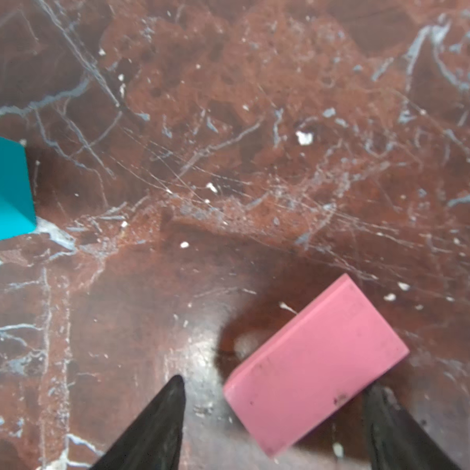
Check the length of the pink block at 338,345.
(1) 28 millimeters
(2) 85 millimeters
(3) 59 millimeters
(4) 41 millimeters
3
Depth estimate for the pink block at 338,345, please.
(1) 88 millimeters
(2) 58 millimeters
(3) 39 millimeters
1
